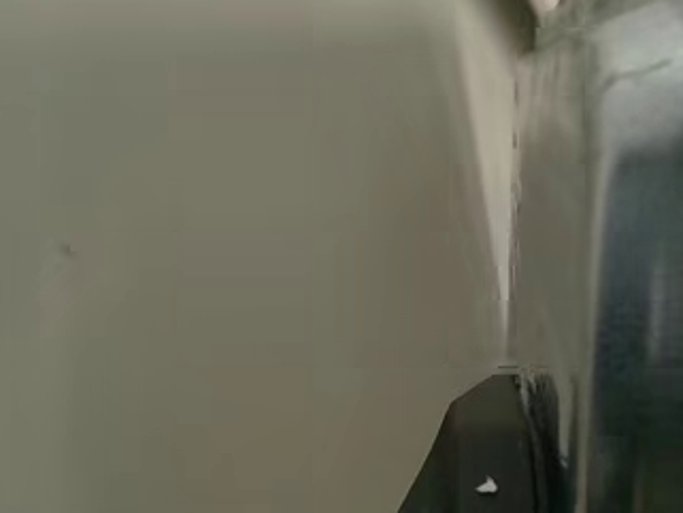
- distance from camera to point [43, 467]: 11.4 cm.
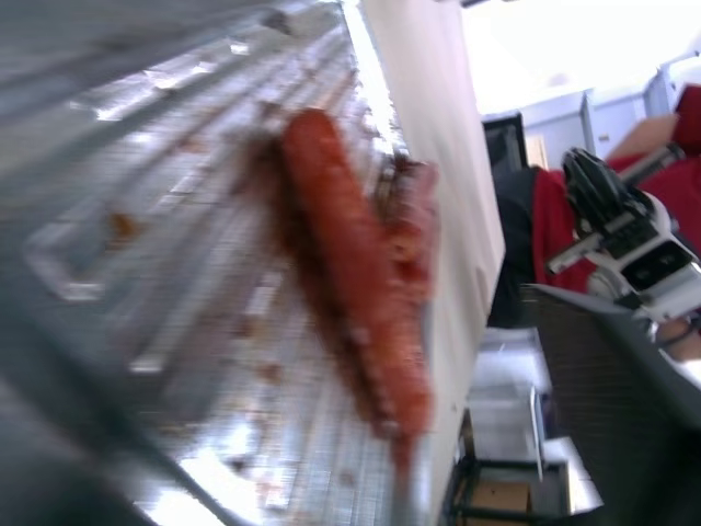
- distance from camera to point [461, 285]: 30.8 cm.
